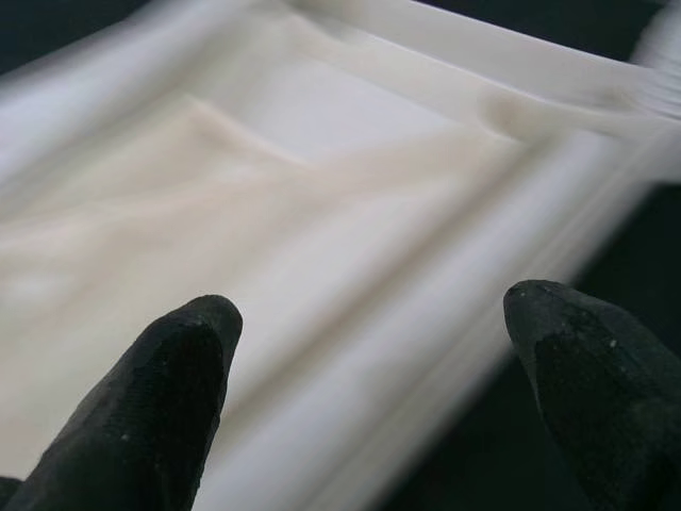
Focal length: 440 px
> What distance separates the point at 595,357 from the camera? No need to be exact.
68 millimeters
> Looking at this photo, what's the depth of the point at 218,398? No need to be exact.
83 millimeters
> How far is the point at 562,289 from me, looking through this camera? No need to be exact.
88 millimeters
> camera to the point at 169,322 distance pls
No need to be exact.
77 millimeters
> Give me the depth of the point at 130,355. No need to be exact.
71 millimeters
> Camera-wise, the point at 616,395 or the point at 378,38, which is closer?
The point at 616,395
